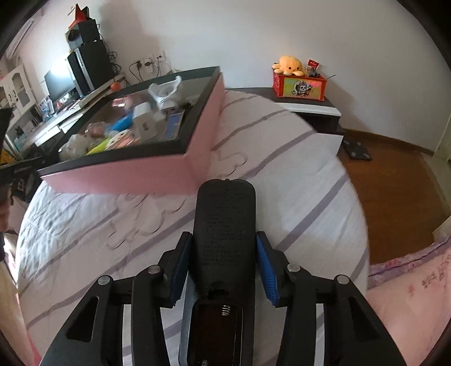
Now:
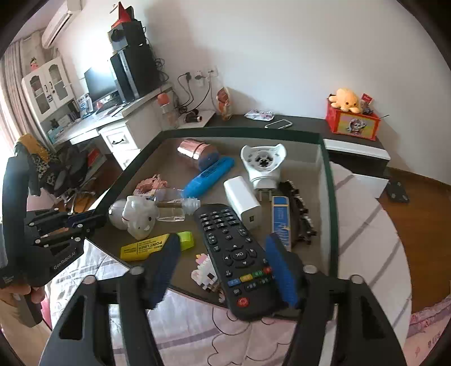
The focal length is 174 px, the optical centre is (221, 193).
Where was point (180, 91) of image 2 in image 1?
[132, 79]
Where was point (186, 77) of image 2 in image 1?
[136, 65]
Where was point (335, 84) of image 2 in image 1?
[280, 53]
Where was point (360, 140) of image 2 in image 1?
[308, 101]
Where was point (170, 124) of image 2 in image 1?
hidden
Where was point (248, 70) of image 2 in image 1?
[194, 51]
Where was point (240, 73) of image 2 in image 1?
[186, 55]
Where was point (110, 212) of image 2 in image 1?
[60, 150]
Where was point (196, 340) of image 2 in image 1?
[102, 225]
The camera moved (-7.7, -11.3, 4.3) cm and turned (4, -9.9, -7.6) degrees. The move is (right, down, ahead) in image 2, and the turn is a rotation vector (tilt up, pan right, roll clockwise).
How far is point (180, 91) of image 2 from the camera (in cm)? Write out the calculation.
Match in image 1: (132, 79)
Lens distortion: too large to triangulate
Depth by eye ≈ 111.5 cm
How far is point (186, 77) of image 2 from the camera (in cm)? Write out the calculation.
Match in image 1: (136, 65)
Lens distortion: too large to triangulate
Depth by eye ≈ 101.9 cm
